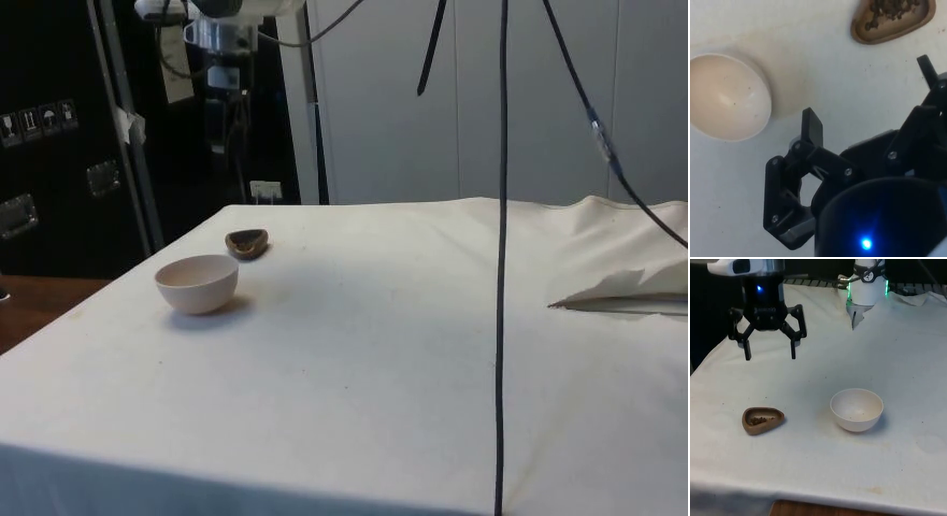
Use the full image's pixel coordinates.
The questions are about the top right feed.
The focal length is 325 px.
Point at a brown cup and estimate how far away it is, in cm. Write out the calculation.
Pixel: (889, 20)
Edges: (852, 22), (927, 22)
Size in the image = 927 - 852 = 75 px
True size ≈ 8.5 cm
Distance = focal length · true size / size in the image = 325 · 8.5 / 75 = 36.8 cm
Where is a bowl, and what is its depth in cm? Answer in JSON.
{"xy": [721, 96], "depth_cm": 44.9}
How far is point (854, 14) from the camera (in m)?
0.362
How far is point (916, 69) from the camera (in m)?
0.412
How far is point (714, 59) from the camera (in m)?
0.393
